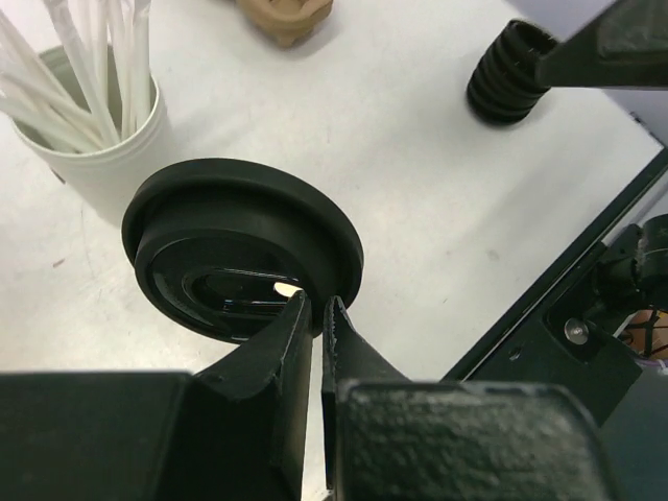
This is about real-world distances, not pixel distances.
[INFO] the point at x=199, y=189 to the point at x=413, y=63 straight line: 52 centimeters
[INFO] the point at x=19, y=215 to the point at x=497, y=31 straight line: 66 centimeters
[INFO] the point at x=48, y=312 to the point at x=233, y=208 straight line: 37 centimeters
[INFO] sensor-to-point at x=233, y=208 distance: 12 centimeters
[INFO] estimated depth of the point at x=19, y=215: 42 centimeters
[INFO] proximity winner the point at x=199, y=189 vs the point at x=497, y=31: the point at x=199, y=189
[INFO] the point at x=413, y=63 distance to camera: 56 centimeters
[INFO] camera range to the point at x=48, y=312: 40 centimeters
